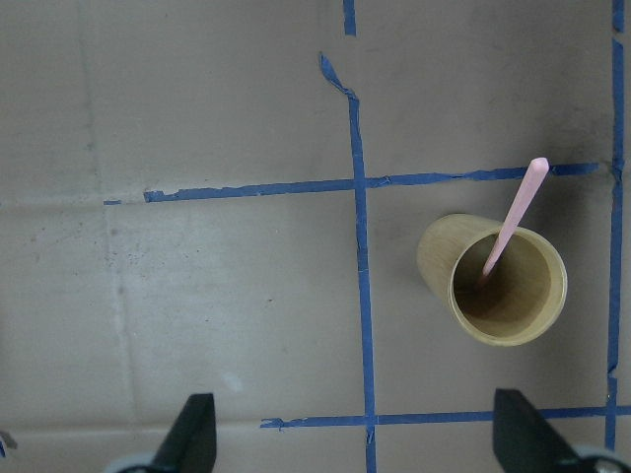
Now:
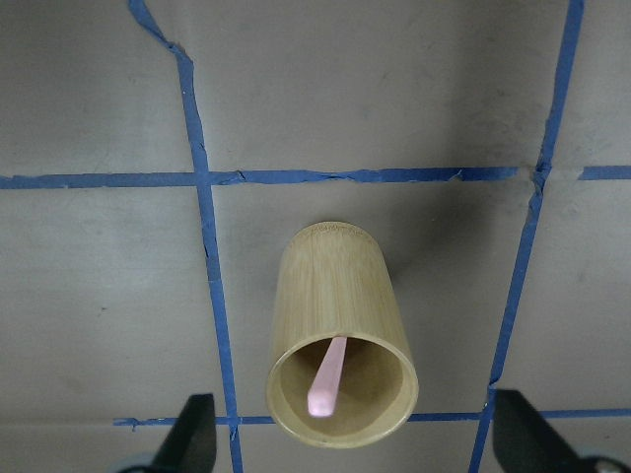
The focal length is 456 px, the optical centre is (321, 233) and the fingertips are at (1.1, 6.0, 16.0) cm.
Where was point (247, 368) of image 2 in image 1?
[386, 359]
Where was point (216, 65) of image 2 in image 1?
[374, 102]
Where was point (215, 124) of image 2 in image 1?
[371, 143]
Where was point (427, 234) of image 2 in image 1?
[535, 219]
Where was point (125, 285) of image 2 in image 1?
[291, 277]
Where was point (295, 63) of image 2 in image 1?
[428, 97]
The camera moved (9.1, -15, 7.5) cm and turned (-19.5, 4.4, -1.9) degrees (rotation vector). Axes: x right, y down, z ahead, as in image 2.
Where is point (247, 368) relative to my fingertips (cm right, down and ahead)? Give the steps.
In image 1: (386, 359)
Lens distortion: small
Corrected for the turn = (386, 359) rotated by (19.5, -4.4, 1.9) degrees = (347, 202)
Shift in y = 202 - 368 = -166 px
Pixels from centre = 202 - 233 = -31 px
Depth = (focal length · move down - pixels from centre · move ahead) / shift = (456 · (-15) - (-31) · 7.5) / (-166) = (-6840 - (-232.5)) / (-166) = -6607.5 / (-166) = 39.8 cm
Right of the camera = (x - centre x) · depth / focal length = (247 - 321) · 39.8 / 456 = -6.5 cm
Down from the camera = (y - centre y) · depth / focal length = (368 - 233) · 39.8 / 456 = 11.8 cm
Offset = (right, down, depth) - fingertips = (-6.5, 11.8, 39.8) - (1.1, 6.0, 16.0) = (-7.6, 5.8, 23.8) cm
If I closed now, would that point be between the fingertips? no
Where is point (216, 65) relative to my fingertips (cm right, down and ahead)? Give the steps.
In image 1: (374, 102)
Lens distortion: small
Corrected for the turn = (374, 102) rotated by (19.5, -4.4, 1.9) degrees = (353, -89)
Shift in y = -89 - 65 = -154 px
Pixels from centre = -89 - 233 = -322 px
Depth = (focal length · move down - pixels from centre · move ahead) / shift = (456 · (-15) - (-322) · 7.5) / (-154) = (-6840 - (-2415)) / (-154) = -4425 / (-154) = 28.7 cm
Right of the camera = (x - centre x) · depth / focal length = (216 - 321) · 28.7 / 456 = -6.6 cm
Down from the camera = (y - centre y) · depth / focal length = (65 - 233) · 28.7 / 456 = -10.6 cm
Offset = (right, down, depth) - fingertips = (-6.6, -10.6, 28.7) - (1.1, 6.0, 16.0) = (-7.7, -16.6, 12.7) cm
If I closed now, would that point be between the fingertips? no
